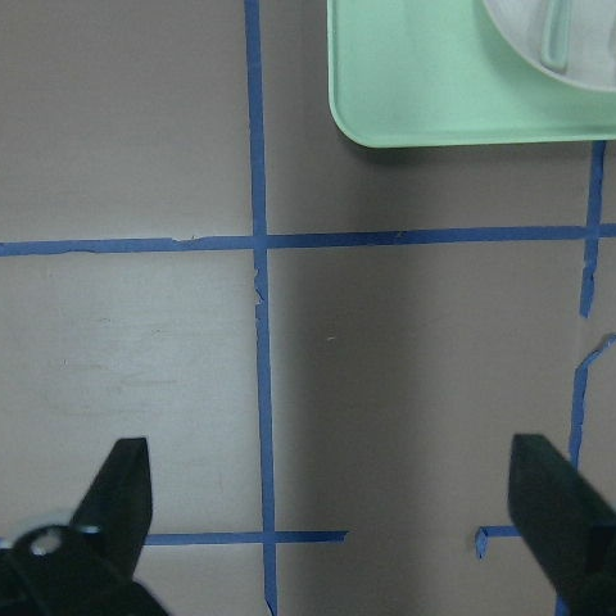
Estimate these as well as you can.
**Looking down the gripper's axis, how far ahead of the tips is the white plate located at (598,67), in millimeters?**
292

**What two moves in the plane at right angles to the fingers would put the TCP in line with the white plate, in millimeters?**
197 to the right, 147 up

